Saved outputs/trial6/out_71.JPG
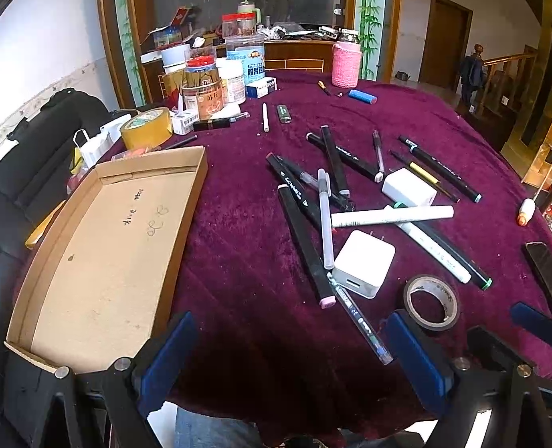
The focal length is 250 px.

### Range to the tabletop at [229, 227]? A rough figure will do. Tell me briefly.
Roughly 265 mm.

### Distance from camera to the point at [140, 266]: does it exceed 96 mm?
Yes

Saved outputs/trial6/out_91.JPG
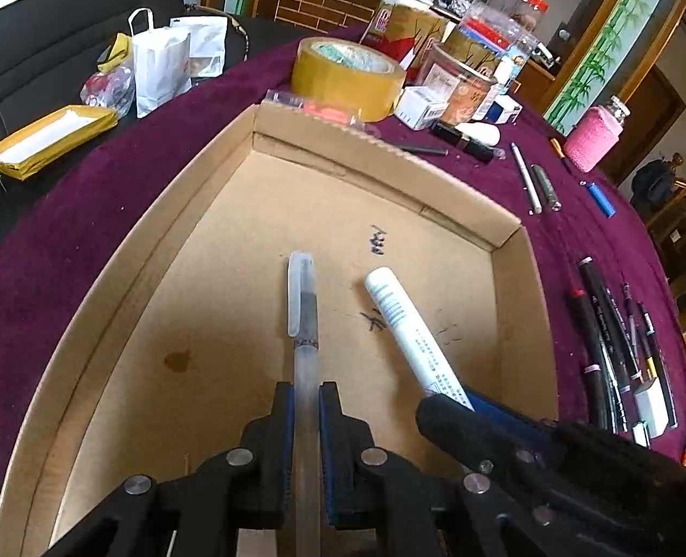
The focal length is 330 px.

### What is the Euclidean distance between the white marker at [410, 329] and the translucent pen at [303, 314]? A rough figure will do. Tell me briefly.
About 49 mm.

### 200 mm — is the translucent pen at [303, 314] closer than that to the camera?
Yes

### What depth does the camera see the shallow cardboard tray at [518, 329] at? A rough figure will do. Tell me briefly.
186 mm.

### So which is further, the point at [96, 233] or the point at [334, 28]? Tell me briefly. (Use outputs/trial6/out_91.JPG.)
Looks like the point at [334, 28].

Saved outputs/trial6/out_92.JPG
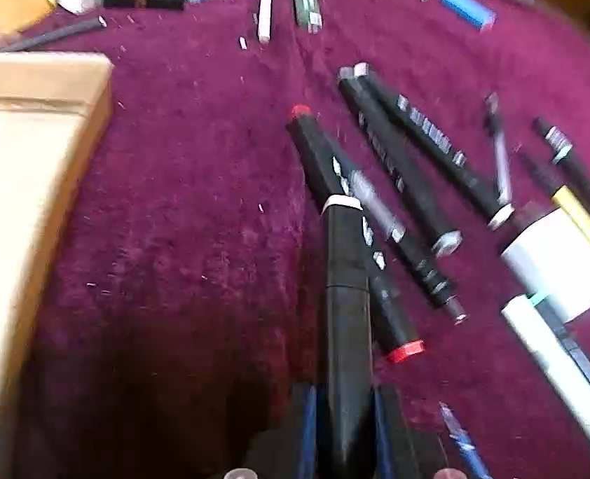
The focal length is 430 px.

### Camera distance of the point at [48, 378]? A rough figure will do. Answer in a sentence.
The camera is 141 mm from the point at [48, 378].

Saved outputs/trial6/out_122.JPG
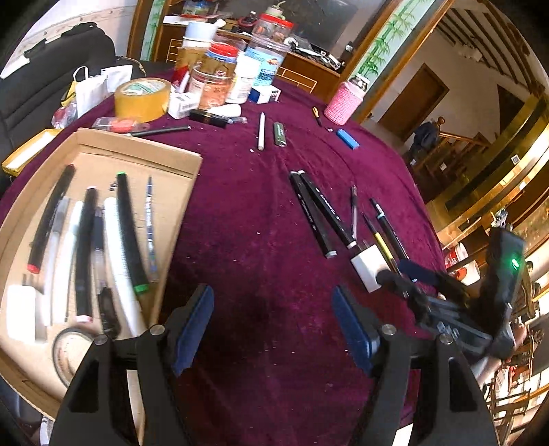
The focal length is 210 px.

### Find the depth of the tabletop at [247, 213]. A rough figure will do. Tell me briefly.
About 261 mm from the camera.

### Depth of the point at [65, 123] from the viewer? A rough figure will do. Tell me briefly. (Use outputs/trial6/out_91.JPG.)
About 571 mm.

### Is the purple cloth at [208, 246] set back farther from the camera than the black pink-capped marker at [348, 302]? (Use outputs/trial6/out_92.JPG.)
Yes

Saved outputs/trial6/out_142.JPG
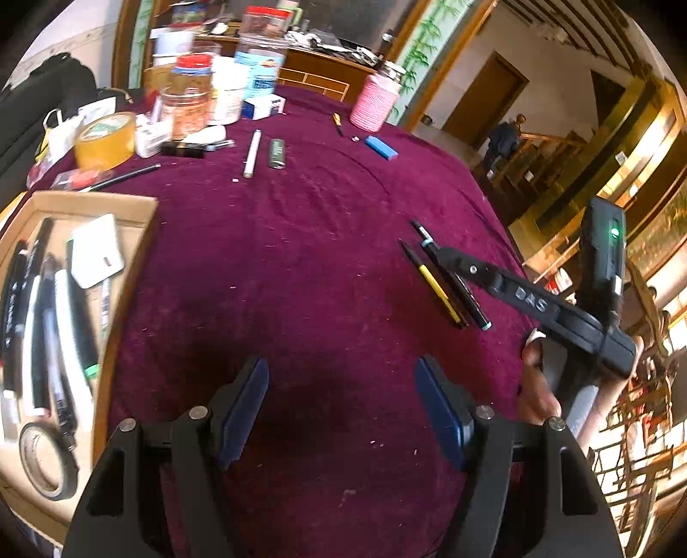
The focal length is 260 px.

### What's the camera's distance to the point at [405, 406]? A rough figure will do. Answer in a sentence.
It's about 218 mm away.

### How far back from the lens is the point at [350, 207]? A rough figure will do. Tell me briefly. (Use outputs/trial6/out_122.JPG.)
359 mm.

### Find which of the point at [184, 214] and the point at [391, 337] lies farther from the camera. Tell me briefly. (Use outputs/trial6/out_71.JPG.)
The point at [184, 214], by depth.

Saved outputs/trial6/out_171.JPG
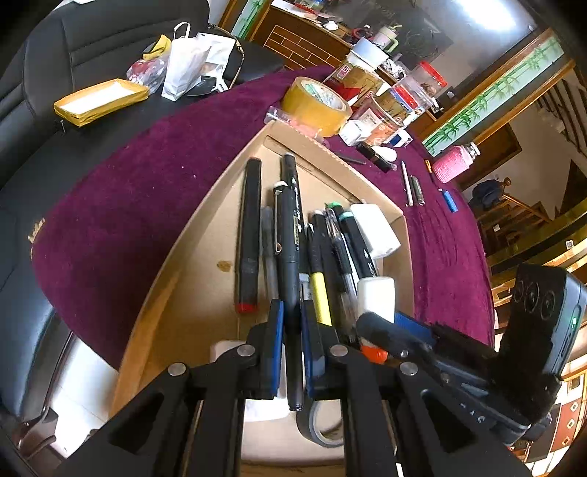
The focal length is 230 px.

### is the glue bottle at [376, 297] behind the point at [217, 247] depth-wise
No

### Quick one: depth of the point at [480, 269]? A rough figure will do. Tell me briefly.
542 mm from the camera.

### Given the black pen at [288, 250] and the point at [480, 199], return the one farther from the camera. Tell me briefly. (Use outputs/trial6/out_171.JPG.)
The point at [480, 199].

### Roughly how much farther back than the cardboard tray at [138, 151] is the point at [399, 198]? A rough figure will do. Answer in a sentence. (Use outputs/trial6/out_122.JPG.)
The point at [399, 198] is farther by 277 mm.

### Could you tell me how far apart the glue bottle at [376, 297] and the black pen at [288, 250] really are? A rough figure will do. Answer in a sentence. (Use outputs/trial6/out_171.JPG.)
It comes to 68 mm.

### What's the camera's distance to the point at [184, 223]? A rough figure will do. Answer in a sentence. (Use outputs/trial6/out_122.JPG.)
I'd estimate 218 mm.

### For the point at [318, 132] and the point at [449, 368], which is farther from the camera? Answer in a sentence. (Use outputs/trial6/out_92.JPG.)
The point at [318, 132] is the more distant one.

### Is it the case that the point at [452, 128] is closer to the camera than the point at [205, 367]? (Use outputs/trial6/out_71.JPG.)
No

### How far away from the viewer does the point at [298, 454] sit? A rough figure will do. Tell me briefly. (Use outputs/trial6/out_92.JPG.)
Maybe 84 mm.

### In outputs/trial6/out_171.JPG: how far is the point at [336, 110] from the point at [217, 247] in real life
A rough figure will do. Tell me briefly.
Straight line: 263 mm.

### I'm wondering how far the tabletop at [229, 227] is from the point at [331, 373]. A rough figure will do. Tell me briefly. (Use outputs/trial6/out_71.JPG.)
178 mm or so.

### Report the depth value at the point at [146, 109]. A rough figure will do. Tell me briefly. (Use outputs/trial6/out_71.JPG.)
About 1227 mm from the camera.

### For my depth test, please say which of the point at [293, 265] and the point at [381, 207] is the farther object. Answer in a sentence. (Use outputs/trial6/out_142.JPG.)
The point at [381, 207] is the farther one.

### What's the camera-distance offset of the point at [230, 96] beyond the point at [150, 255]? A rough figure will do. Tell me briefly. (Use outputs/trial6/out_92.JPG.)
75 mm behind.

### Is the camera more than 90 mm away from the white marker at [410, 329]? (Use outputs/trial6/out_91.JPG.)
Yes

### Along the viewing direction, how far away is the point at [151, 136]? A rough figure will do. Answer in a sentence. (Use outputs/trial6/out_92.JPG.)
The point at [151, 136] sits about 225 mm away.

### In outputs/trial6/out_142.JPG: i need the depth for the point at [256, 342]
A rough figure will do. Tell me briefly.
About 202 mm.

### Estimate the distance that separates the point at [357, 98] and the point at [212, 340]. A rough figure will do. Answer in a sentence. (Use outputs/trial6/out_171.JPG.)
It comes to 451 mm.

